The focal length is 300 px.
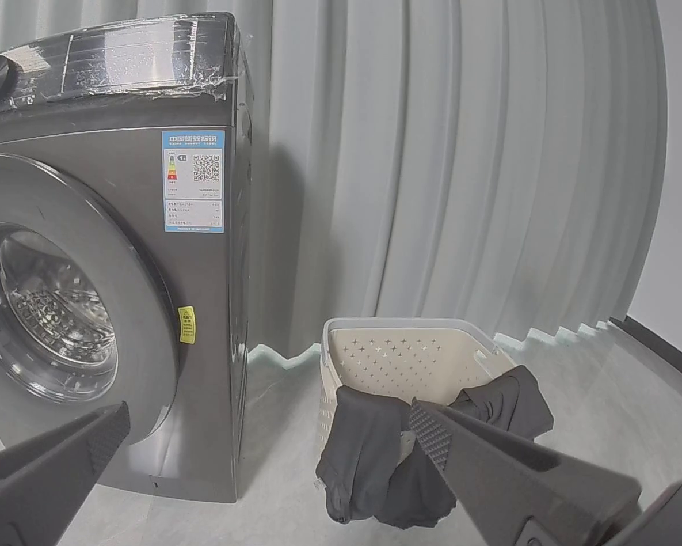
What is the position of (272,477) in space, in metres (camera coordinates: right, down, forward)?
(-0.135, 0.481, 0.614)

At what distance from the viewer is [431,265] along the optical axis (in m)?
1.01

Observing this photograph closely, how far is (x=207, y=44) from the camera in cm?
22.2

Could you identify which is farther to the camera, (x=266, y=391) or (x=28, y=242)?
(x=266, y=391)

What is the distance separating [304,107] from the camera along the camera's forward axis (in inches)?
28.78

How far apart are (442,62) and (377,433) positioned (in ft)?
3.14

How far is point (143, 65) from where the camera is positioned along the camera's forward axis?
209 millimetres

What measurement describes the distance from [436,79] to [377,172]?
13.68 inches

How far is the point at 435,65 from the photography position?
2.596 feet

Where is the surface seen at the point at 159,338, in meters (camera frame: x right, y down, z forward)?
(-0.197, 0.077, 0.288)

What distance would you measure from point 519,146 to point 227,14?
1080 millimetres

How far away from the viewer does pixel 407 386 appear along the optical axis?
30.81 inches

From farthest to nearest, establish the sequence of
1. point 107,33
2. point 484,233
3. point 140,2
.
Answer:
point 484,233 → point 140,2 → point 107,33

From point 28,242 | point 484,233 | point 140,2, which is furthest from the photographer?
point 484,233

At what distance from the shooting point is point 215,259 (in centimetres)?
31.0

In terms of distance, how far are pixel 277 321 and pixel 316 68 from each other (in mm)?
776

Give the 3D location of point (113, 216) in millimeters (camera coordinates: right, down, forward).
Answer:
(-246, -61, 262)

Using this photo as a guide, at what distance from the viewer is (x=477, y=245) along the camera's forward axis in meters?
1.02

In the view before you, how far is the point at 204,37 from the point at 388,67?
0.69 meters

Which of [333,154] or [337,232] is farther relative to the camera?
[337,232]

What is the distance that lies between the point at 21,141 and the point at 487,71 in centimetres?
118.2

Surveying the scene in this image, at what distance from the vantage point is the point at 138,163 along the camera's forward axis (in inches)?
9.79

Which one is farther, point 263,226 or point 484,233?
point 484,233
